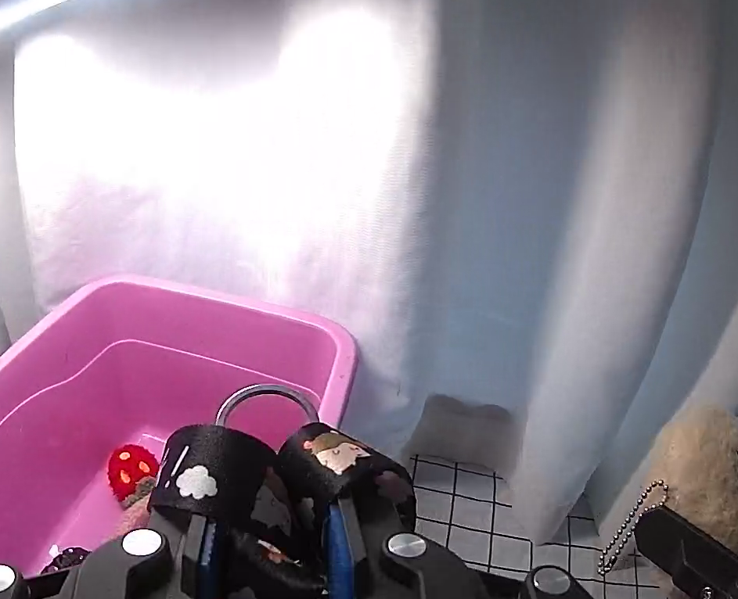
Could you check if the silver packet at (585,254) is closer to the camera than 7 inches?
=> Silver packet not found
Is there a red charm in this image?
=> Yes
